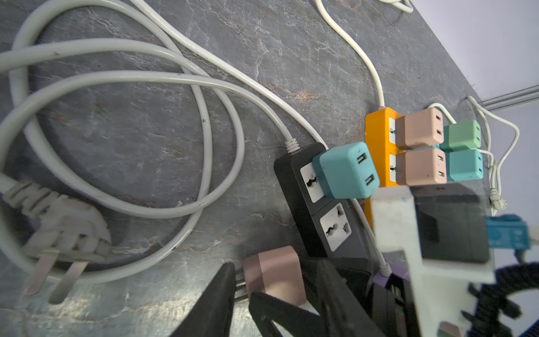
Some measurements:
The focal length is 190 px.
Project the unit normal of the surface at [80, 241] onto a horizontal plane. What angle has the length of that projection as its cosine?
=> about 50°
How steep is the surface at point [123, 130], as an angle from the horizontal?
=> about 0°
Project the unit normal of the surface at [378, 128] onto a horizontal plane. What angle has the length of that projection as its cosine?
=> about 3°
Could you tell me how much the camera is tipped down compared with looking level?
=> about 61°
